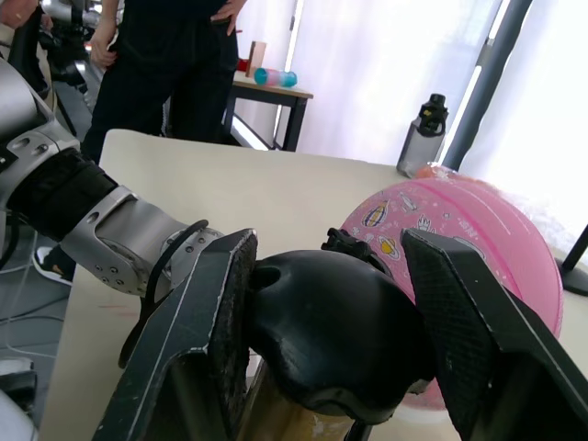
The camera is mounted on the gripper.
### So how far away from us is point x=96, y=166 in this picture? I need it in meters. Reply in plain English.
The camera is 0.257 metres from point x=96, y=166.

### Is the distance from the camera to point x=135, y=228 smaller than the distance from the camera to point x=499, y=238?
no

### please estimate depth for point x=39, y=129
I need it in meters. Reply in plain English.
About 0.236 metres from the camera.

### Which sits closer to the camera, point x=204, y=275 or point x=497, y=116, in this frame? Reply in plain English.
Looks like point x=204, y=275.

